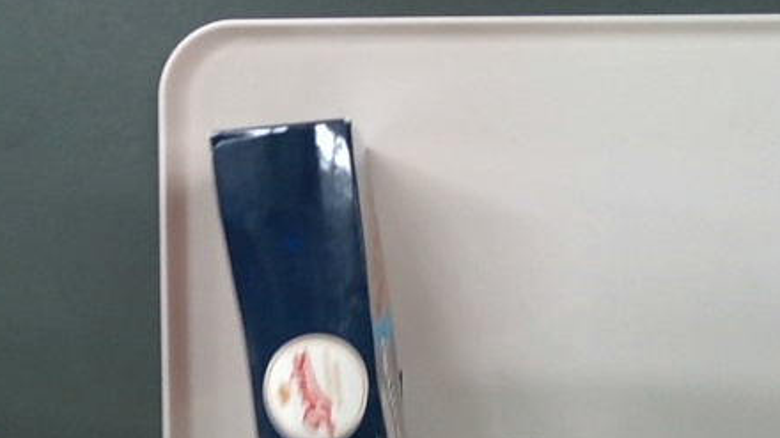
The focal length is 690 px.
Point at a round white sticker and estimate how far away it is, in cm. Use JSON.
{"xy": [316, 382], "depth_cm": 19.1}
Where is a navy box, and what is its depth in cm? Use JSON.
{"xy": [296, 204], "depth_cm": 19.5}
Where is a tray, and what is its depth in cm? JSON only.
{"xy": [647, 217], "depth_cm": 33.7}
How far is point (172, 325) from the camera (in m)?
0.328
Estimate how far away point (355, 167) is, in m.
0.198
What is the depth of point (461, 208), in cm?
33.7
